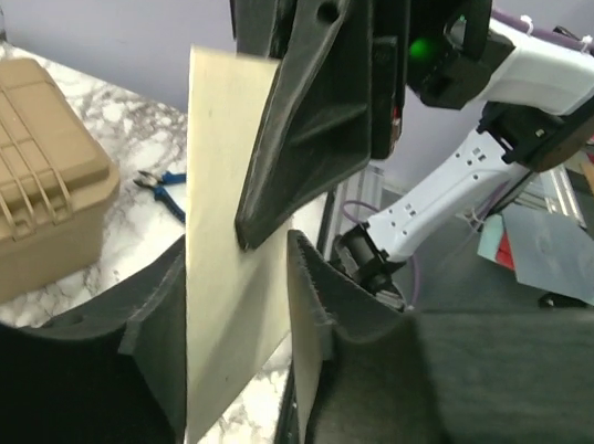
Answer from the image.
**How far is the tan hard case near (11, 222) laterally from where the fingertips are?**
Just about 23.1 cm left.

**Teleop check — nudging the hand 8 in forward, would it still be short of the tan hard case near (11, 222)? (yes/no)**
no

